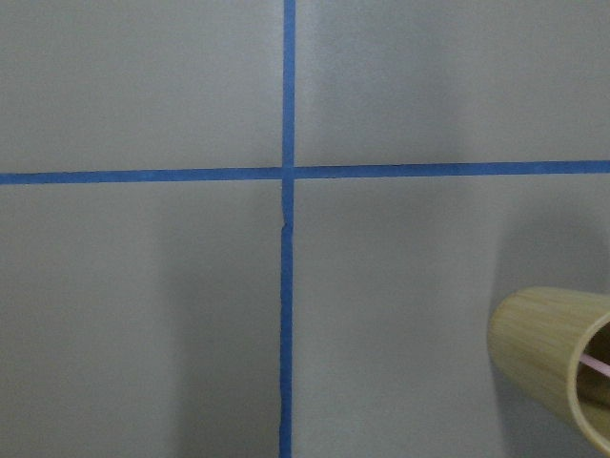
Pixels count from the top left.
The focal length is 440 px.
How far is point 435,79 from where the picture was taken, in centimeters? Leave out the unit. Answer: 36
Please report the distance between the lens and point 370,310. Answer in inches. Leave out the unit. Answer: 14
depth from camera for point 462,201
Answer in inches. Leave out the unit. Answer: 14
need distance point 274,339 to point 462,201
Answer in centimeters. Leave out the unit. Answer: 19
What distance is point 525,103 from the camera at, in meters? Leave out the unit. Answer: 0.36
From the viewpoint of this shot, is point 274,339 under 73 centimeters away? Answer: Yes
